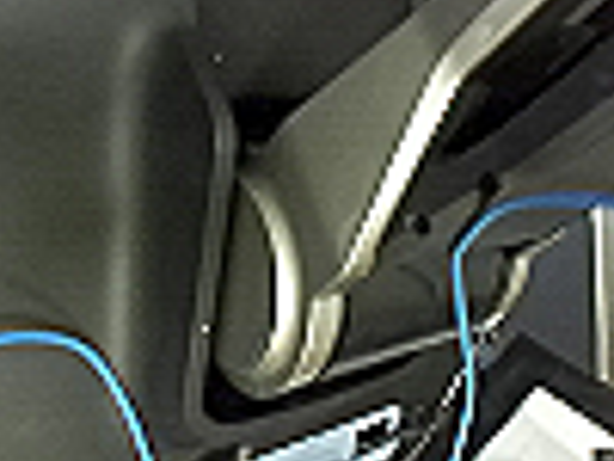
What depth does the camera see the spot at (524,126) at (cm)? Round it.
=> 22 cm
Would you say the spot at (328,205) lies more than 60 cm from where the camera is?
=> no
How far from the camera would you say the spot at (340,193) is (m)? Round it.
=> 0.23 m
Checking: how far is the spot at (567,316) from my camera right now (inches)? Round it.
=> 61 in
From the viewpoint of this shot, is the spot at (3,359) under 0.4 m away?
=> yes
